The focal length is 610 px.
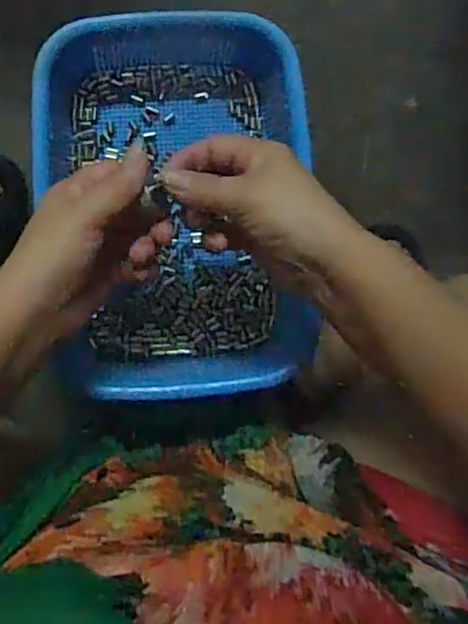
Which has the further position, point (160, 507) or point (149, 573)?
point (160, 507)

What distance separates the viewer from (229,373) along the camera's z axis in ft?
1.688

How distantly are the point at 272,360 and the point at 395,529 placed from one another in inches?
5.72

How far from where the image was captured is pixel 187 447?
524mm

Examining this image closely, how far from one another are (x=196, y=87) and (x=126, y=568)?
0.362 meters

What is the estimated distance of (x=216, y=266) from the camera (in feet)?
1.720

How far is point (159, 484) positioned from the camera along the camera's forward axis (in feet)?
1.480

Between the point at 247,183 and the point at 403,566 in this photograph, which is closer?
the point at 247,183

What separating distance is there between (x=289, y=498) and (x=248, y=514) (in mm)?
35

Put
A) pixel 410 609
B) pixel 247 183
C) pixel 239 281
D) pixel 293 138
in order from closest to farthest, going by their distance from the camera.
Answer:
pixel 247 183
pixel 410 609
pixel 293 138
pixel 239 281

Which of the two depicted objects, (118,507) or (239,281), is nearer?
(118,507)

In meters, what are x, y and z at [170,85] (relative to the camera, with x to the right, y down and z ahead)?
(-0.056, -0.197, 0.502)

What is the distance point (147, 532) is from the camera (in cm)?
41.5

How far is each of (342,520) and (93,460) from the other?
192mm

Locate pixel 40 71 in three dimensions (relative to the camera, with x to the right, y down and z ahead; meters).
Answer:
(-0.146, -0.181, 0.426)

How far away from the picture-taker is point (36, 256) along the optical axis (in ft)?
1.129

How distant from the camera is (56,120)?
49.0cm

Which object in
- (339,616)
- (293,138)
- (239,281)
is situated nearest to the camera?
(339,616)

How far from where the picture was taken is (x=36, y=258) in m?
0.344

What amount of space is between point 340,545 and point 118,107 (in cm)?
36.5

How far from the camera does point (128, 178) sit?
1.177 feet

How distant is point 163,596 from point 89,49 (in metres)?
0.399

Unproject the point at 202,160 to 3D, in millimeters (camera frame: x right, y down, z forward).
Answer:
(-22, -98, 383)
